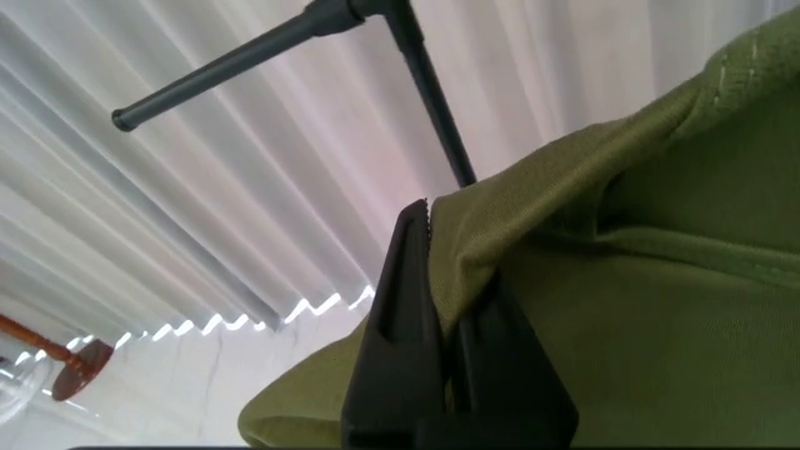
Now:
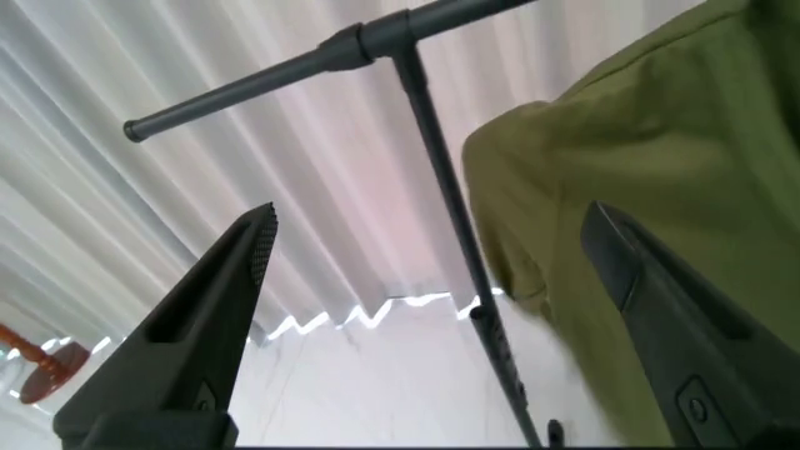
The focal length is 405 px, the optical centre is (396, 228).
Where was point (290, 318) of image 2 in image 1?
[303, 300]
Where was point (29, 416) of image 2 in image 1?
[63, 413]
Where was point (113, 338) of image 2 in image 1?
[133, 333]
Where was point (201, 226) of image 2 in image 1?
[205, 215]
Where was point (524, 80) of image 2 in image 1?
[522, 35]
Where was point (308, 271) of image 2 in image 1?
[316, 252]
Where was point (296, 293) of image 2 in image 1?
[305, 275]
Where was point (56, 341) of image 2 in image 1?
[80, 340]
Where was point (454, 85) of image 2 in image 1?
[449, 47]
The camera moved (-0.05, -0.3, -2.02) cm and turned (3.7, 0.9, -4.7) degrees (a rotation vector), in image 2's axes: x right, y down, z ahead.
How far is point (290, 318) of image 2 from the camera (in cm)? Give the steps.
In image 1: (303, 300)
Lens distortion: small
Corrected for the turn = (303, 300) rotated by (-3.7, -0.9, 4.7) degrees = (288, 319)
Shift in x = 288 − 290 = -2 px, too small to triangulate
Depth by eye ≈ 182.5 cm
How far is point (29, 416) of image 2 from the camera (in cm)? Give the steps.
In image 1: (63, 413)
Lens distortion: small
Corrected for the turn = (63, 413) rotated by (-3.7, -0.9, 4.7) degrees = (26, 419)
Shift in x = 26 − 29 = -3 px, too small to triangulate
Depth by eye ≈ 197.8 cm
